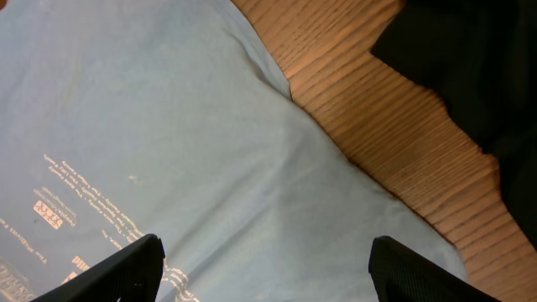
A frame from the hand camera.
The three-part move needed to put the fingertips on the black cloth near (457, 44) is 14 cm right, 6 cm up and 14 cm forward.
